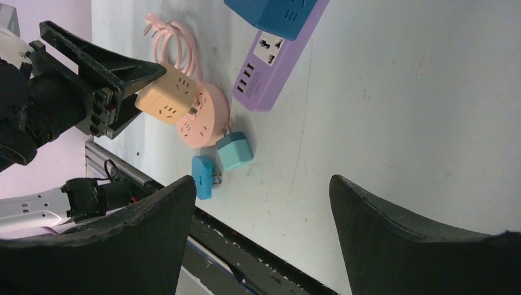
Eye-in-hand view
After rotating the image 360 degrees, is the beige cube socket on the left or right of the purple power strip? left
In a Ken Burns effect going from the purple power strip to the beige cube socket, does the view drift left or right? left
